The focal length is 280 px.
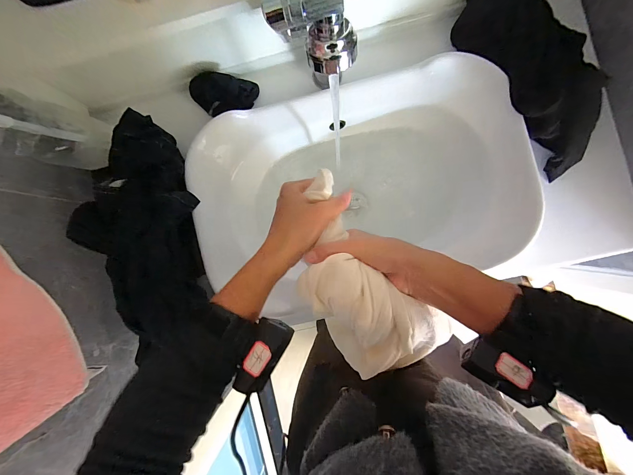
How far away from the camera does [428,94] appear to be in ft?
1.554

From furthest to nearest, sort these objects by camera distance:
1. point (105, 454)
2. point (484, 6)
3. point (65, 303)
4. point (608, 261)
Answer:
point (608, 261), point (65, 303), point (484, 6), point (105, 454)

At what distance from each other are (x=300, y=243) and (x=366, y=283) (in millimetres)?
81

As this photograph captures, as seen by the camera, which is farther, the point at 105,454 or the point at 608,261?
the point at 608,261

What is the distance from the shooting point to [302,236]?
302 mm

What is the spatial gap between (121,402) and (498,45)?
651mm

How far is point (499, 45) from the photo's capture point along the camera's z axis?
431mm

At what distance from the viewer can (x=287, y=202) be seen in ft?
1.055

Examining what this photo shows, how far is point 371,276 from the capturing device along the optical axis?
0.288 metres

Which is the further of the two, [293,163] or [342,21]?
[293,163]

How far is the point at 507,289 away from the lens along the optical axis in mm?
269

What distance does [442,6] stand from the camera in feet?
1.493

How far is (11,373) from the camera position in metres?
0.249

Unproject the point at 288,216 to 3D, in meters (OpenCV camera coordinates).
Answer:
(-0.031, -0.023, 0.310)

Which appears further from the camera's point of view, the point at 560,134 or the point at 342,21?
the point at 560,134

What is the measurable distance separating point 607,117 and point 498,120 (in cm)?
16.6

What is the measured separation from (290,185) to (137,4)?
0.240 meters

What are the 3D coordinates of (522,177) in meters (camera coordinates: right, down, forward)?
(0.313, -0.091, 0.430)

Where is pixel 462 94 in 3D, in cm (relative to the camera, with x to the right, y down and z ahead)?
(23.2, -22.7, 45.2)

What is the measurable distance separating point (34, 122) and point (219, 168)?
0.229 metres

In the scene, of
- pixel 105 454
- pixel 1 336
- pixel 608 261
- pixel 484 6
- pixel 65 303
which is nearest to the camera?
pixel 105 454

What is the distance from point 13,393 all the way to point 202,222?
286 mm

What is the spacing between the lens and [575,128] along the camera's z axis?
0.424 m
